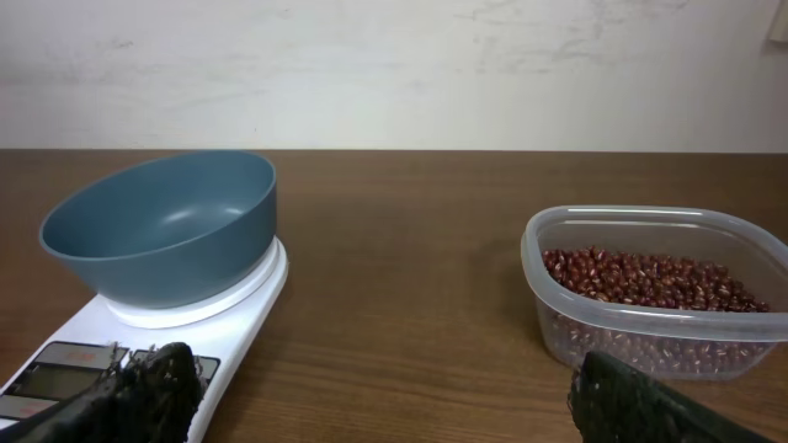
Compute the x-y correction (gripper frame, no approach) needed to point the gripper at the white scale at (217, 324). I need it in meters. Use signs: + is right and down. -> -0.13, 0.12
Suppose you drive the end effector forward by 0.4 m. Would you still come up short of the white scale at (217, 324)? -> no
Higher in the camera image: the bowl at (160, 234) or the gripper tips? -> the bowl at (160, 234)
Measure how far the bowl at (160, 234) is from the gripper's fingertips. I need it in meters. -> 0.35
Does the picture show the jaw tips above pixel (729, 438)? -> yes
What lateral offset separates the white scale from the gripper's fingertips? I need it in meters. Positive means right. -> -0.13
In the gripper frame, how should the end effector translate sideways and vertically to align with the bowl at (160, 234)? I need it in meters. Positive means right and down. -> -0.21, 0.09
